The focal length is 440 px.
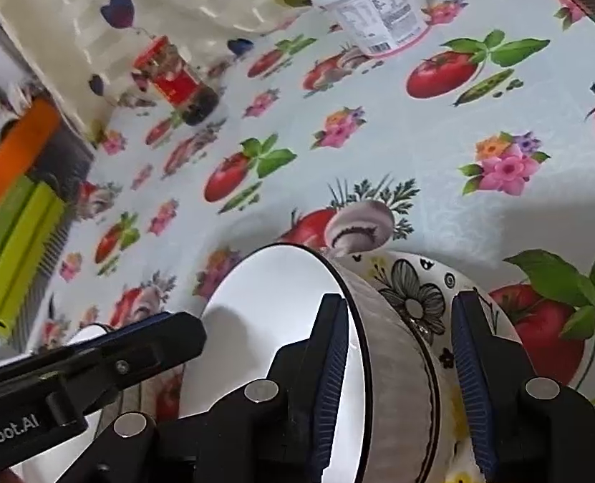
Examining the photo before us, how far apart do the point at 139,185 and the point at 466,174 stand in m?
0.517

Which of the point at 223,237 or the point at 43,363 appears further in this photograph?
the point at 223,237

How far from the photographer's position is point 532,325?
0.617 feet

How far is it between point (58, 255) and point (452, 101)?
0.731m

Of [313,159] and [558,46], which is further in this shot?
[313,159]

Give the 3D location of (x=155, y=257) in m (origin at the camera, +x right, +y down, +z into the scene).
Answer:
(-0.159, 0.021, 0.472)

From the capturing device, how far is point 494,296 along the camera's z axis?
0.210 m

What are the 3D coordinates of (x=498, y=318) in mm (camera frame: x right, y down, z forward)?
(76, 31, 156)

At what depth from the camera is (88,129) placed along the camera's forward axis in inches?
29.23

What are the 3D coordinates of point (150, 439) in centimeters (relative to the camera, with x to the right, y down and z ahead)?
(-2.9, 3.7, 7.4)

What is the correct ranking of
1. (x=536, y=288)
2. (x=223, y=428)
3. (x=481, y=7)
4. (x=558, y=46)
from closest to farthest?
(x=223, y=428) → (x=536, y=288) → (x=558, y=46) → (x=481, y=7)

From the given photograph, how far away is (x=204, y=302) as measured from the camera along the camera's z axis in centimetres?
36.9

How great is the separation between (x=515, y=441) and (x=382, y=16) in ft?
1.325

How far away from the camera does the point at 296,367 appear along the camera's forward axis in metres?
0.095

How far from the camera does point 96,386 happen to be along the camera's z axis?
13.0cm

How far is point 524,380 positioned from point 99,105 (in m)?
0.864

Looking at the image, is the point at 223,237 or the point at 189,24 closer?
the point at 223,237

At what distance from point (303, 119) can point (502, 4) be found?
233mm

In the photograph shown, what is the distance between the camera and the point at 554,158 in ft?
0.746

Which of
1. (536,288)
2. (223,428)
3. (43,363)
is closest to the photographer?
(223,428)

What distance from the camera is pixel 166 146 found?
0.667m

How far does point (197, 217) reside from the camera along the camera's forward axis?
46.2 centimetres

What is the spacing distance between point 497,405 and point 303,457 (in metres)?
0.037
